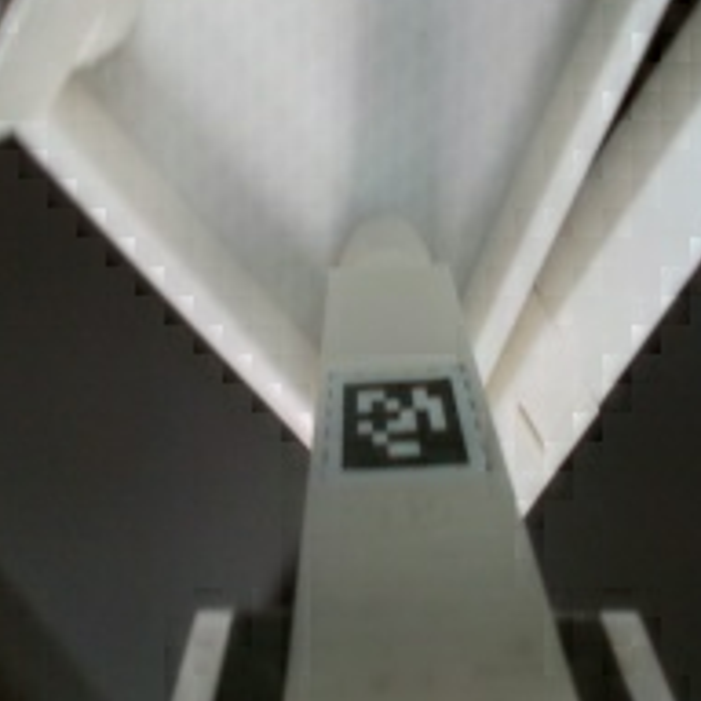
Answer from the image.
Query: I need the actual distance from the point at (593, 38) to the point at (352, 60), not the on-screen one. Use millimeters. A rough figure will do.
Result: Approximately 67 millimetres.
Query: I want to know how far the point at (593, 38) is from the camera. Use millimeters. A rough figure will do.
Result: About 155 millimetres.
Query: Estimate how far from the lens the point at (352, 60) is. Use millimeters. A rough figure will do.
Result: Roughly 170 millimetres from the viewpoint.
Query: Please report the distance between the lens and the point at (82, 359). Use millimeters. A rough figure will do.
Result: The camera is 191 millimetres from the point at (82, 359).
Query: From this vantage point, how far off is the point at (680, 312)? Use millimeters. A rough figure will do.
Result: The camera is 183 millimetres from the point at (680, 312).
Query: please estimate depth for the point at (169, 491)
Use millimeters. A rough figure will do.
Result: Maybe 200 millimetres.
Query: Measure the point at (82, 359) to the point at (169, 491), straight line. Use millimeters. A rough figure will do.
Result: That's roughly 37 millimetres.
